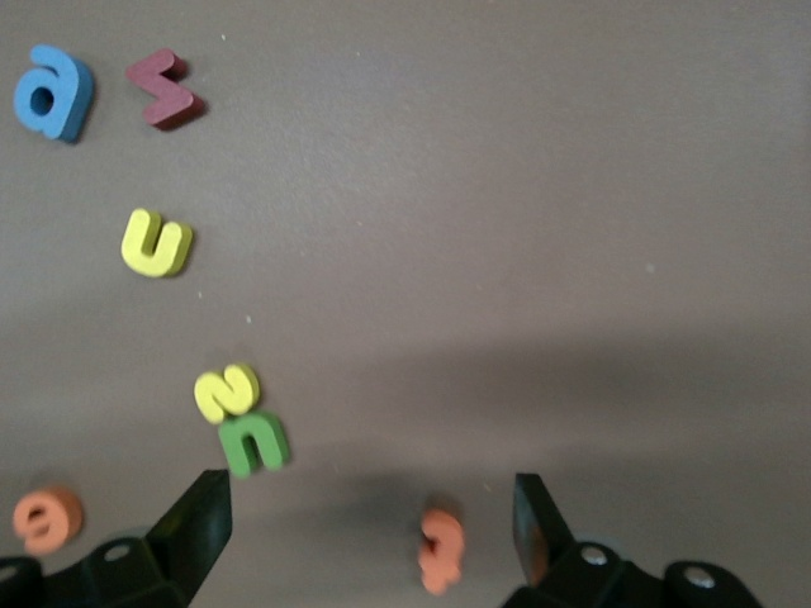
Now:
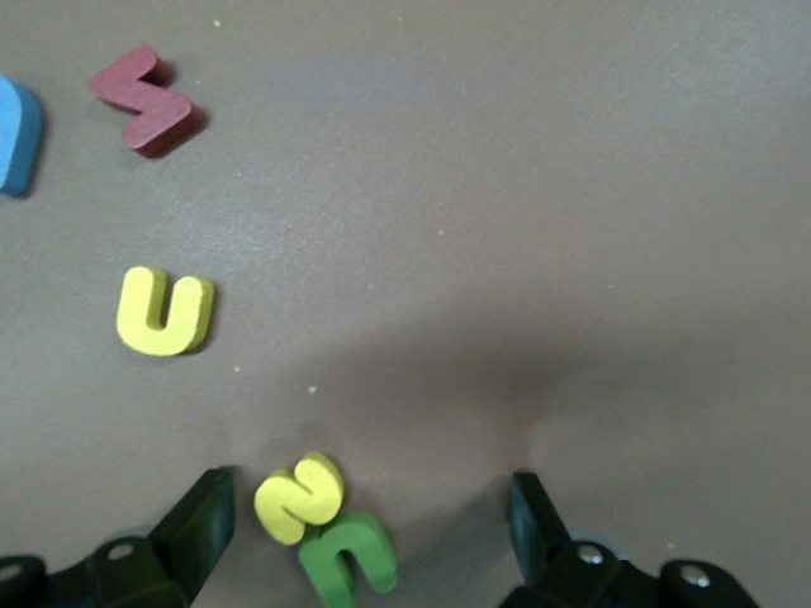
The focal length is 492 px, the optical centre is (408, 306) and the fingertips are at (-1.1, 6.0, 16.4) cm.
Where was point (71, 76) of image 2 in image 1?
[117, 60]
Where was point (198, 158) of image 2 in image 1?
[196, 136]
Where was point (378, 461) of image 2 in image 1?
[286, 380]
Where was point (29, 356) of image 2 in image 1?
[63, 257]
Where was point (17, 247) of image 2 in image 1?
[64, 179]
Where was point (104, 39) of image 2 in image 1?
[143, 36]
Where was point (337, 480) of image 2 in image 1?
[253, 385]
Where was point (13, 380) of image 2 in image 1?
[51, 272]
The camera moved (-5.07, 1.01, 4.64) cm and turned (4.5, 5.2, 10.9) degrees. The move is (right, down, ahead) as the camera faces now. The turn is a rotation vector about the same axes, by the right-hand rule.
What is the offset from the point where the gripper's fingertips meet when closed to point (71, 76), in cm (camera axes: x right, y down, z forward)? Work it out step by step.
Match in image 1: (117, 60)
Lens distortion: small
With the camera's turn undone = (117, 60) rotated by (-4.5, -5.2, -10.9) degrees = (24, 157)
Disparity in y = 157 - 76 = 81 px
Pixels from centre = 157 - 306 = -149 px
Depth = (focal length × move down - pixels from centre × move ahead) / disparity = (492 × 1.01 - (-149) × 4.64) / 81 = (496.92 - (-691.36)) / 81 = 1188.28 / 81 = 14.7 cm
Right of the camera ≈ -10.2 cm
Down from the camera ≈ -7.0 cm
From the fingertips = (right, down, depth) - fingertips = (-10.2, -7.0, 14.7) - (-1.1, 6.0, 16.4) = (-9.1, -13.0, -1.7) cm
Between the fingers? no
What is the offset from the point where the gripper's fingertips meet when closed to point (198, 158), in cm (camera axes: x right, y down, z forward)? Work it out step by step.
Match in image 1: (196, 136)
Lens distortion: small
With the camera's turn undone = (196, 136) rotated by (-4.5, -5.2, -10.9) degrees = (120, 219)
Disparity in x = 120 - 198 = -78 px
Pixels from centre = 120 - 408 = -288 px
Depth = (focal length × move right - pixels from centre × move ahead) / disparity = (492 × (-5.07) - (-288) × 4.64) / (-78) = (-2494.44 - (-1336.32)) / (-78) = -1158.12 / (-78) = 14.8 cm
Right of the camera = (x - centre x) × depth / focal length = (198 - 408) × 14.8 / 492 = -6.3 cm
Down from the camera = (y - centre y) × depth / focal length = (158 - 306) × 14.8 / 492 = -4.5 cm
From the fingertips = (right, down, depth) - fingertips = (-6.3, -4.5, 14.8) - (-1.1, 6.0, 16.4) = (-5.2, -10.5, -1.6) cm
Between the fingers? no
